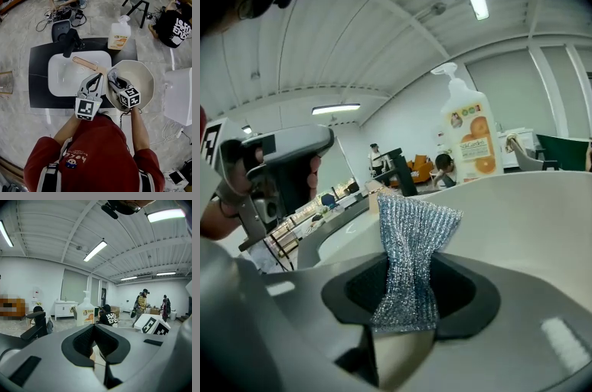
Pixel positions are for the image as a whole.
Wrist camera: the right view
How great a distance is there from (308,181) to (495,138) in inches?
11.51

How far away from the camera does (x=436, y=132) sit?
2.556 meters

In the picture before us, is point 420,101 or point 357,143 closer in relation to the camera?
point 420,101

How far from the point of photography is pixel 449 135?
0.196 metres

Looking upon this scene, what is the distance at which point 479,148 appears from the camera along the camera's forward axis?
0.163 meters

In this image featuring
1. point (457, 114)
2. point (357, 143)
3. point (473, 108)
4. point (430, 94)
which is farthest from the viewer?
point (357, 143)

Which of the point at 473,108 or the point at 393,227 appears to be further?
the point at 473,108

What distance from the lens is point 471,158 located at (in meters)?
0.182

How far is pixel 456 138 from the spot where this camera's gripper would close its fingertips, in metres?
0.211

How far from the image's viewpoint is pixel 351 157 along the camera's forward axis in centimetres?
388.7

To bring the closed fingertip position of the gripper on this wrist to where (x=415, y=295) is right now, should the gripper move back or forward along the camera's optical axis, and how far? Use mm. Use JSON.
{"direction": "back", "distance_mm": 25}

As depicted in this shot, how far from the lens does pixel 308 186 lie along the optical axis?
5.70 inches

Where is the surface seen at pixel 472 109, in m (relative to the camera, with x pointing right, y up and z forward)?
(0.122, 0.145, 0.141)

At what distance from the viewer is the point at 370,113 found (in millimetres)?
3330

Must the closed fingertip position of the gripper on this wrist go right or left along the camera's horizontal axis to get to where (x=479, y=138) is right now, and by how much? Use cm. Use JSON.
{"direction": "right", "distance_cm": 13.4}

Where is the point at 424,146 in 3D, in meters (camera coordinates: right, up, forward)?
(0.761, 1.355, 2.942)

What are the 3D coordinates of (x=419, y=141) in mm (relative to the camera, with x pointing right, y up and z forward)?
(616, 1512, 2955)

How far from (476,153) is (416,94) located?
331.5 centimetres

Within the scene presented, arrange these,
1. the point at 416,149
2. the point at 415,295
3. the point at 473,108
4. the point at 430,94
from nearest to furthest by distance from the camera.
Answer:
the point at 415,295
the point at 473,108
the point at 430,94
the point at 416,149

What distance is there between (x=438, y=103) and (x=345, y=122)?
10.301 ft

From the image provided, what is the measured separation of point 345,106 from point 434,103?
6.734 ft

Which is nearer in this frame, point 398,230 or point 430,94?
point 398,230

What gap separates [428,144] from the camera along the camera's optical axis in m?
2.833

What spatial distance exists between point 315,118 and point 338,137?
1.091 m

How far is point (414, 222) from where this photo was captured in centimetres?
9.6

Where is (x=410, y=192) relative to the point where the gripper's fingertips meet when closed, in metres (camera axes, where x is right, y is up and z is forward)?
(0.045, 0.066, 0.295)

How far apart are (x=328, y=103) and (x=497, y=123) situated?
3.838 metres
